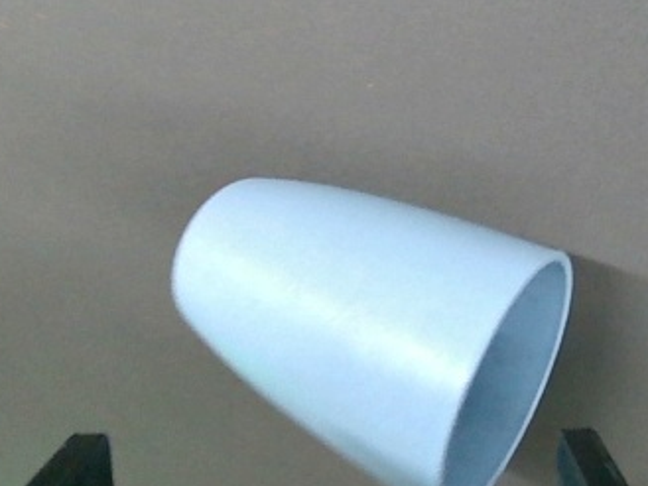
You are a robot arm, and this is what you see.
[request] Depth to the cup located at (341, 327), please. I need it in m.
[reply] That's 0.192 m.
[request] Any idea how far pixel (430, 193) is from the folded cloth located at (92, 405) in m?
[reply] I'd need a view that shows the folded cloth, and this one doesn't.
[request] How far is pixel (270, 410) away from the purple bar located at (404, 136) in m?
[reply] I can't spot any purple bar.
